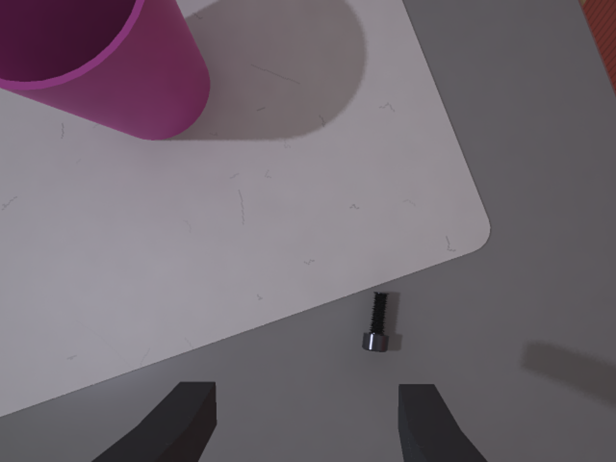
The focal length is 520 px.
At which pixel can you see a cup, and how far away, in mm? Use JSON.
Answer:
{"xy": [65, 35], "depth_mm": 260}

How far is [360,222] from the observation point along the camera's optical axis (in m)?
0.263

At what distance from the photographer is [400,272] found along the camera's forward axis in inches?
10.07

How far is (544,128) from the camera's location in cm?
25.5

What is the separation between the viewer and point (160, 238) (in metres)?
0.279

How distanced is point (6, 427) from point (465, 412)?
23.1cm

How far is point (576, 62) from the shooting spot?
0.257 metres

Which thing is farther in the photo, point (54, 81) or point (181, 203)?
point (181, 203)

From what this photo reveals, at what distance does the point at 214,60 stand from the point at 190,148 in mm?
50

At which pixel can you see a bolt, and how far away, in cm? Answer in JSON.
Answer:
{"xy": [376, 330], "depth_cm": 24.5}

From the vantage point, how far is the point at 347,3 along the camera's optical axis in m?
0.280

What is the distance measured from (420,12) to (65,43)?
0.178 meters

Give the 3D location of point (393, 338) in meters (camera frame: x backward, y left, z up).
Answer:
(-0.253, -0.042, -0.052)

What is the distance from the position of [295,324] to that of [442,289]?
0.075m

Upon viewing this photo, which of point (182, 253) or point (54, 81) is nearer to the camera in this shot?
point (54, 81)

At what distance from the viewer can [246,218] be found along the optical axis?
0.894 ft

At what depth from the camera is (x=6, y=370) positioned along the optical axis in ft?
0.926

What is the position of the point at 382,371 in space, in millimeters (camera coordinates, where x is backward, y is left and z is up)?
(-252, -36, -68)
